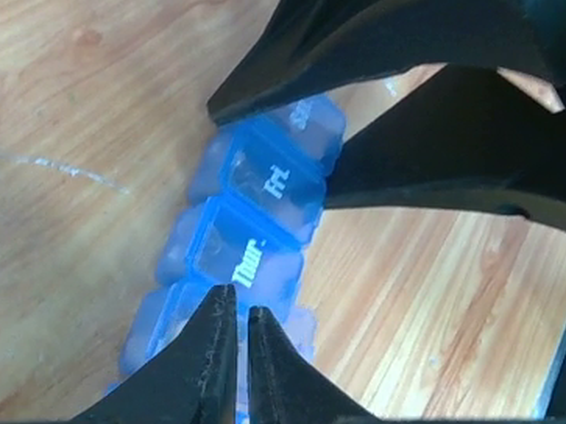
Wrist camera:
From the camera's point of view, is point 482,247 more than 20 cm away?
yes
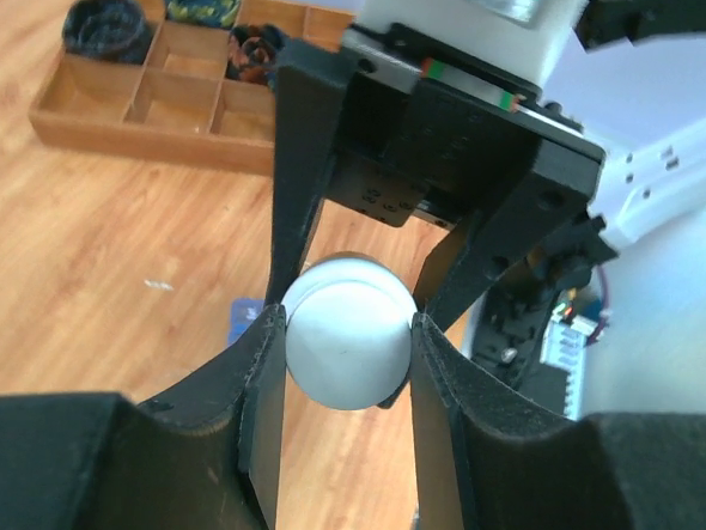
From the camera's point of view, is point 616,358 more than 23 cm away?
yes
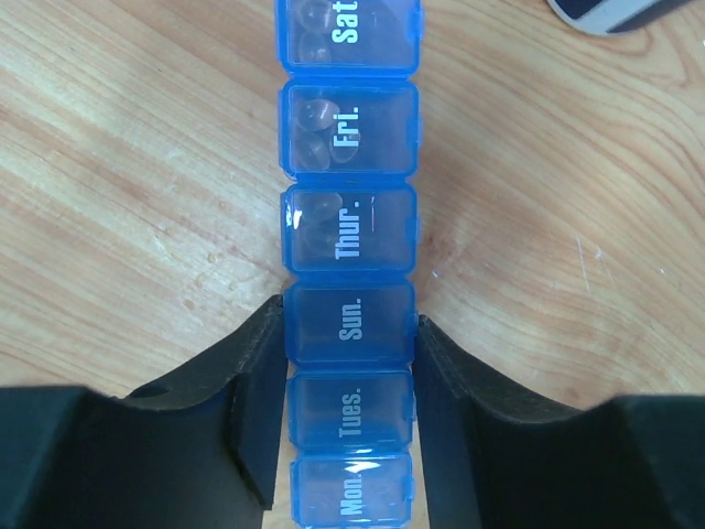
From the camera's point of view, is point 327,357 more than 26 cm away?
no
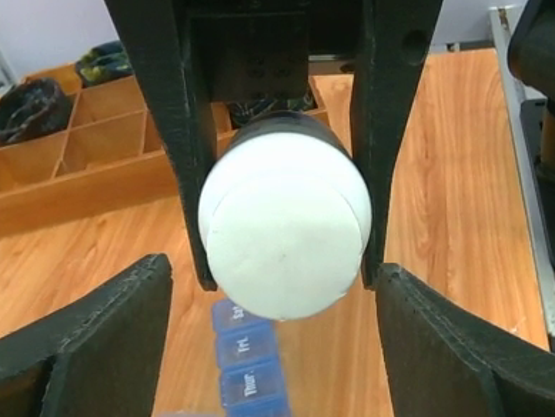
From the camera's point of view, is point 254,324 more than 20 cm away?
yes
